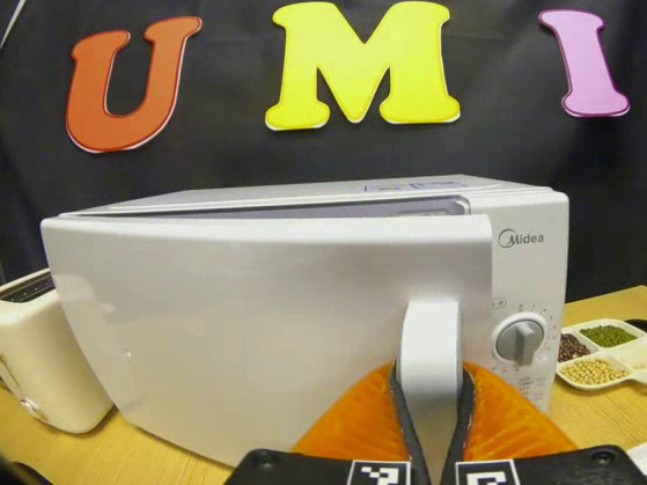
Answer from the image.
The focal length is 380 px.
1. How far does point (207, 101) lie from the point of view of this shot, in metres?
0.613 m
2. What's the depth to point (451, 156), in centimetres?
58.4 cm
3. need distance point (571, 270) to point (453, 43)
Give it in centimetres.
55.2 cm
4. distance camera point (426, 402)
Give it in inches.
4.6 in
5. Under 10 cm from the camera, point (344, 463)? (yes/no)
Yes
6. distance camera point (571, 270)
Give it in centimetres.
59.4 cm
